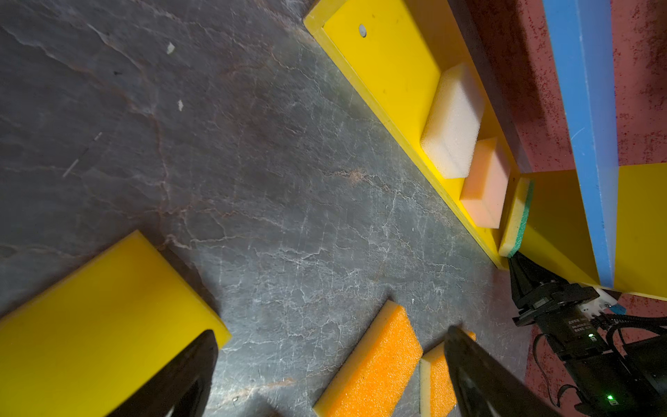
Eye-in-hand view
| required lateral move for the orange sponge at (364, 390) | right |
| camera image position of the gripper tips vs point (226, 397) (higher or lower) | higher |
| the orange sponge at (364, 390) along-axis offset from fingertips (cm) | 5.4 |
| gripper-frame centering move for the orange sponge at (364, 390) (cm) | right: 3.1; down: 13.6 |
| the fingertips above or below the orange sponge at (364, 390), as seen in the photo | above |
